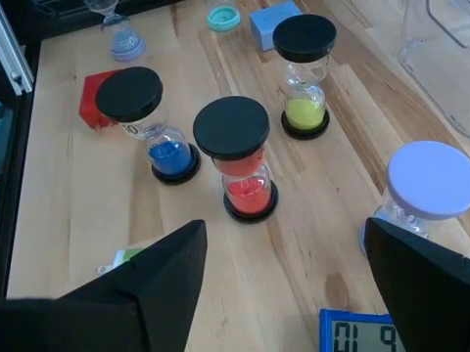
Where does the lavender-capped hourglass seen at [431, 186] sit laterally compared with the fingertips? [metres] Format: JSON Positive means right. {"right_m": 0.074}
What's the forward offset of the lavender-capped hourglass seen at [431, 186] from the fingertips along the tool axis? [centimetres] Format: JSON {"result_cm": 5.0}
